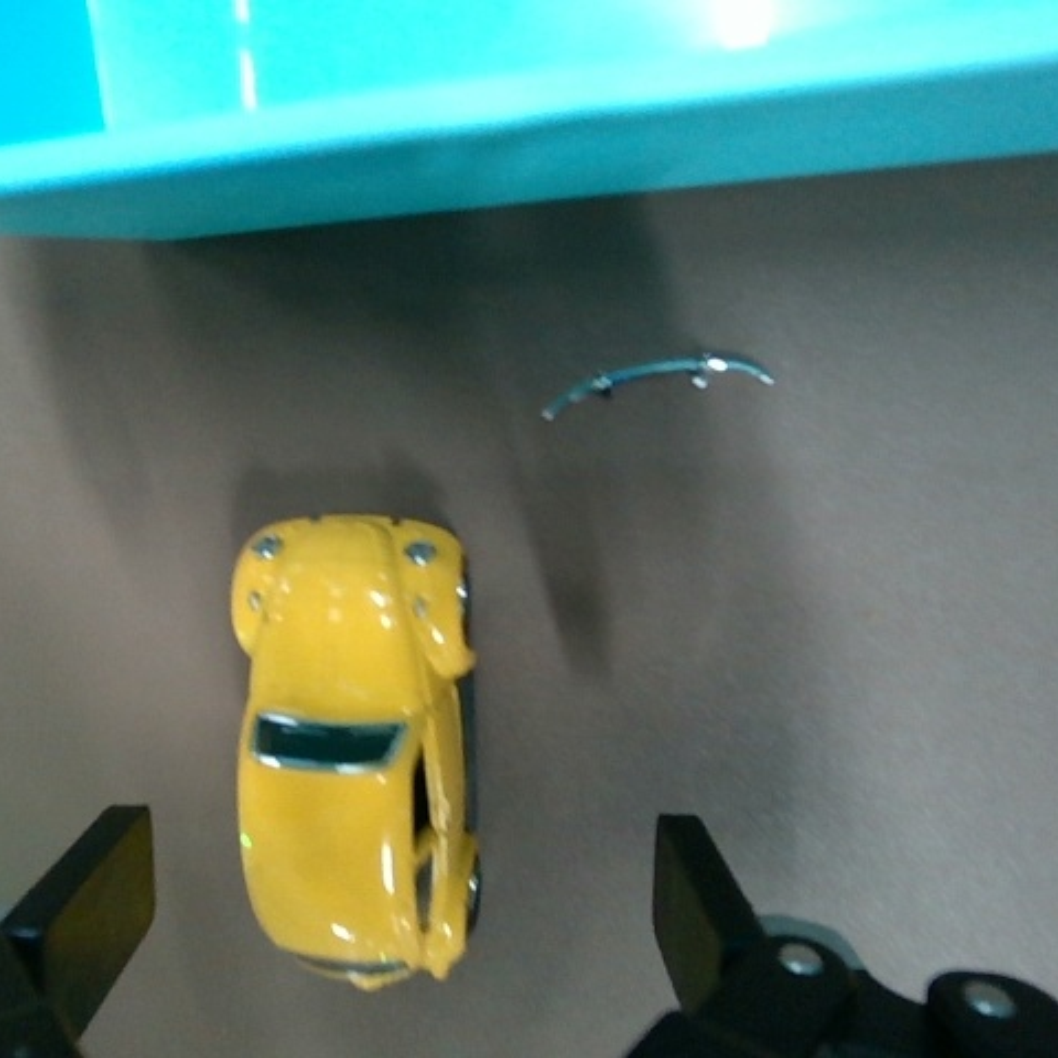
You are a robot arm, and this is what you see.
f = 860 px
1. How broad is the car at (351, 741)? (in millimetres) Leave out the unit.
51
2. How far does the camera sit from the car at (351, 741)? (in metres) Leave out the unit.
0.165
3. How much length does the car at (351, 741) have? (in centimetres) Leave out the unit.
10.2
